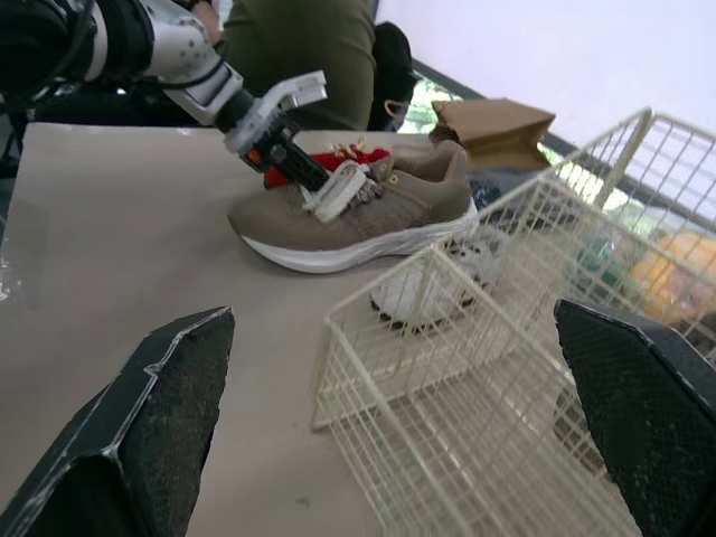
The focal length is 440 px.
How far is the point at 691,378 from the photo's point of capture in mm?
64

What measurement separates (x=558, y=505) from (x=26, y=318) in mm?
398

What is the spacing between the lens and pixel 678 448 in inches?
2.55

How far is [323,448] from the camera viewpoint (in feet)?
0.945

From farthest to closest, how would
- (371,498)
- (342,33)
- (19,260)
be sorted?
(342,33) > (19,260) > (371,498)

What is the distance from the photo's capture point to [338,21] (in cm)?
81.9

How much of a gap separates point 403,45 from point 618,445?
0.980 m

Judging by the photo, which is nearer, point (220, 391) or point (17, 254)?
point (220, 391)

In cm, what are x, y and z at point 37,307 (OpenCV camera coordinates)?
(-24.4, 2.8, 33.3)

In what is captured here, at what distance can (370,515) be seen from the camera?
261mm

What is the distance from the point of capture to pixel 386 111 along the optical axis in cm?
86.9

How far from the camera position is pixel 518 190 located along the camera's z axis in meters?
0.265

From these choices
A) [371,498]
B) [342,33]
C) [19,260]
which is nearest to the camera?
[371,498]

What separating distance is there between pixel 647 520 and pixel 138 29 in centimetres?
38.8

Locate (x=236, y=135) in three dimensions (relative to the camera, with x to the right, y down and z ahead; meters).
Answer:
(-0.112, -0.126, 0.411)

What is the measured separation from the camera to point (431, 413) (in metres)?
0.324

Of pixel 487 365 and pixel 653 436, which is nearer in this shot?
pixel 653 436

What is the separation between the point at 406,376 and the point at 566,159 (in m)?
0.191

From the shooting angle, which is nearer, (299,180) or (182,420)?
(182,420)

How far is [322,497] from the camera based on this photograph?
26.4cm

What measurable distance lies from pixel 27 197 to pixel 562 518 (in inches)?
21.31

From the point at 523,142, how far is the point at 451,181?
27.7 cm

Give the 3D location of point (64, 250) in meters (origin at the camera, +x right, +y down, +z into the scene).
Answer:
(-0.259, -0.018, 0.387)
